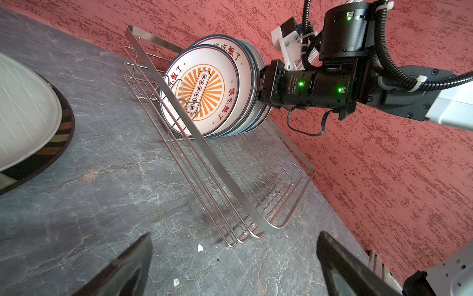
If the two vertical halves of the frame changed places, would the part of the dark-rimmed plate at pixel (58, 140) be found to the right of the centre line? Yes
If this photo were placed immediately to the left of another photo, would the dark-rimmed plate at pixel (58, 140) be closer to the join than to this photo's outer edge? No
